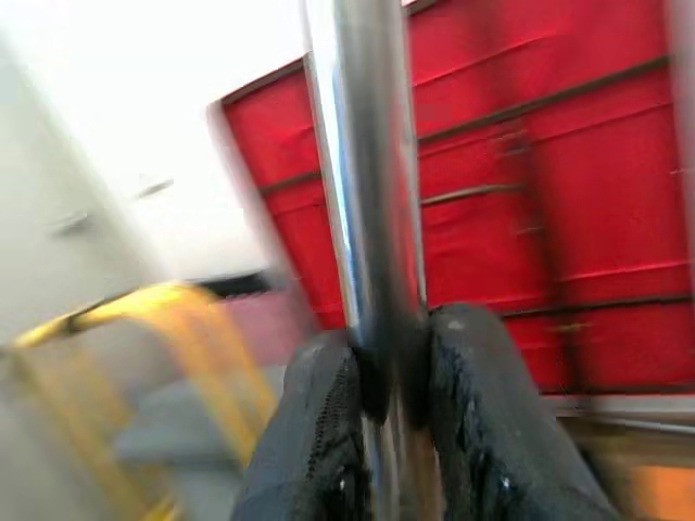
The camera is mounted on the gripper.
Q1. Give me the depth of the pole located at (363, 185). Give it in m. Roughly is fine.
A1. 0.08

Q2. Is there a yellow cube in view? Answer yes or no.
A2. No

